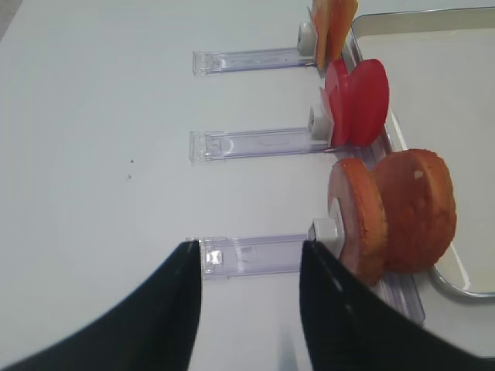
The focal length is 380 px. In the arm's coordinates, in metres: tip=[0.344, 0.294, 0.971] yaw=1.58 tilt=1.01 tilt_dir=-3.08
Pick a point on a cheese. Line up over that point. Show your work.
Cheese: at (334, 23)
Where the gripper would land: (270, 365)
Error right in the image ~ 0.088 m
Error up in the image ~ 0.322 m
Image right, in the arm's axes = (cos(yaw), sin(yaw)) = (cos(1.58), sin(1.58)) = (-0.009, 1.000)
Image up, in the arm's axes = (-sin(yaw), cos(yaw)) = (-1.000, -0.009)
Move = error right * image right + error up * image up = 0.088 * (-0.009, 1.000) + 0.322 * (-1.000, -0.009) = (-0.323, 0.085) m
Target = tip + move = (0.344, 0.294) + (-0.323, 0.085) = (0.021, 0.379) m
Distance to move = sqrt((-0.323)**2 + 0.085**2) = 0.334 m
Already lined up (within 0.02 m)? 0.334 >= 0.02, so no
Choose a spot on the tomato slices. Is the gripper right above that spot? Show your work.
Tomato slices: at (360, 100)
Where the gripper would land: (270, 365)
Error right in the image ~ 0.092 m
Error up in the image ~ 0.197 m
Image right, in the arm's axes = (cos(yaw), sin(yaw)) = (cos(1.58), sin(1.58)) = (-0.009, 1.000)
Image up, in the arm's axes = (-sin(yaw), cos(yaw)) = (-1.000, -0.009)
Move = error right * image right + error up * image up = 0.092 * (-0.009, 1.000) + 0.197 * (-1.000, -0.009) = (-0.198, 0.090) m
Target = tip + move = (0.344, 0.294) + (-0.198, 0.090) = (0.146, 0.384) m
Distance to move = sqrt((-0.198)**2 + 0.090**2) = 0.217 m
Lined up (within 0.02 m)? 0.217 >= 0.02, so no
